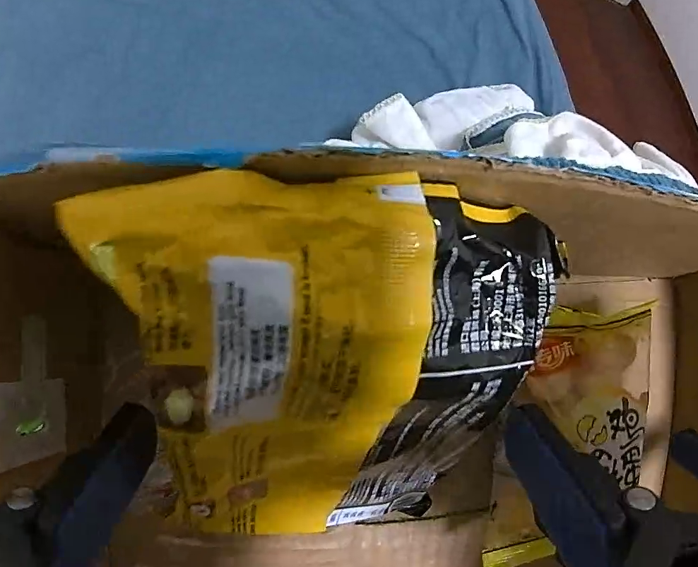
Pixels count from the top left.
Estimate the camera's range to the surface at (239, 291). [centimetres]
7.2 centimetres
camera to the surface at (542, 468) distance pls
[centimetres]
8.5 centimetres
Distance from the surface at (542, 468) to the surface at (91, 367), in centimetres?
15.7 centimetres
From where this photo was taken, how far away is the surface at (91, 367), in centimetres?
14.7 centimetres
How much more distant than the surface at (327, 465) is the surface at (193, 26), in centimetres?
43.4 centimetres
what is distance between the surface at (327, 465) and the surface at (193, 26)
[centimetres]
64.6 centimetres
